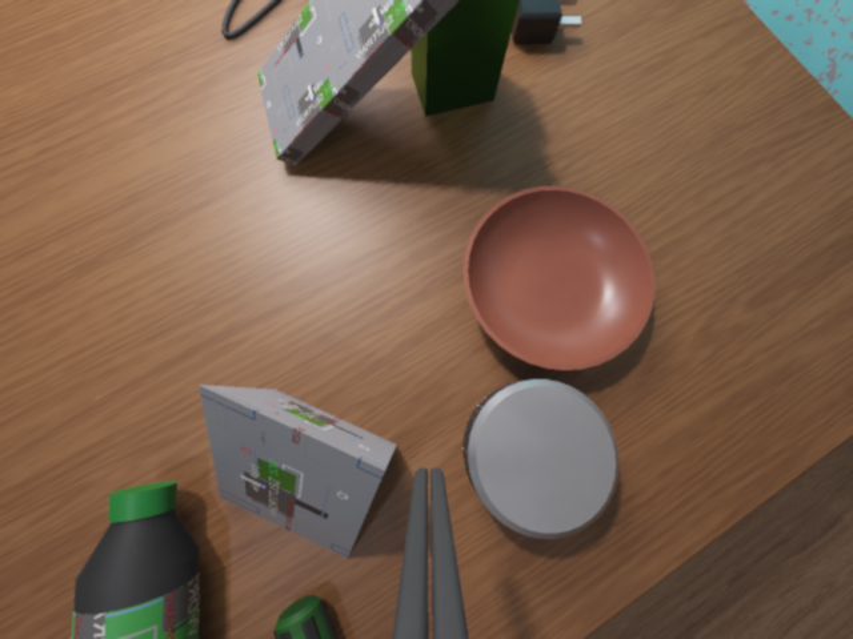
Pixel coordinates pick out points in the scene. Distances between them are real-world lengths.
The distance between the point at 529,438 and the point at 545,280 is 0.109 metres.
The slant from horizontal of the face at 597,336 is 40 degrees.
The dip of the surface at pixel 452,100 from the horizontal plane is 90 degrees.
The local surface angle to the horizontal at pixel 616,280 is 37 degrees.
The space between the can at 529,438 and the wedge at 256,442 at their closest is 0.041 metres.
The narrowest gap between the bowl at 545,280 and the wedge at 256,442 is 0.087 metres.
